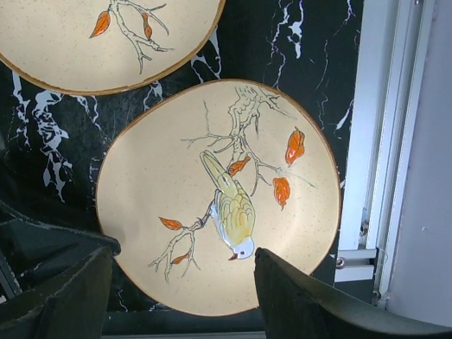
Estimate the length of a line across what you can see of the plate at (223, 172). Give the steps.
Actual size ≈ 19.8 cm
Edges: (118, 260), (321, 134)
Size in pixels = sqrt((321 - 118)^2 + (260 - 134)^2) = 239 px
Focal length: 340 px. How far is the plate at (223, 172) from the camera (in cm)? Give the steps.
Depth = focal length * actual size / size in pixels = 340 * 19.8 / 239 = 28.2 cm
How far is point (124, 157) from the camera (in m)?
0.27
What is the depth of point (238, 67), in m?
0.27
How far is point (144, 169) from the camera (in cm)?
28.5
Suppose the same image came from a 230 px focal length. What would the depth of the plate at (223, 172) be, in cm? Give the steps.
Depth = focal length * actual size / size in pixels = 230 * 19.8 / 239 = 19.1 cm
